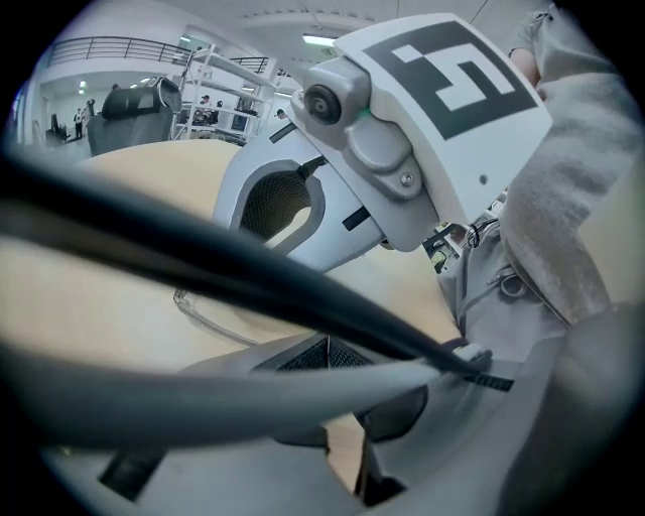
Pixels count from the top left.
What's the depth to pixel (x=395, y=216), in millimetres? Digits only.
73
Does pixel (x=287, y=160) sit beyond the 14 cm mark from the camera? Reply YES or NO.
NO
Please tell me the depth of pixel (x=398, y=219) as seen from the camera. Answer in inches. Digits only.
2.9
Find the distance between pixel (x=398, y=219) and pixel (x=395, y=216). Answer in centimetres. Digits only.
0.2
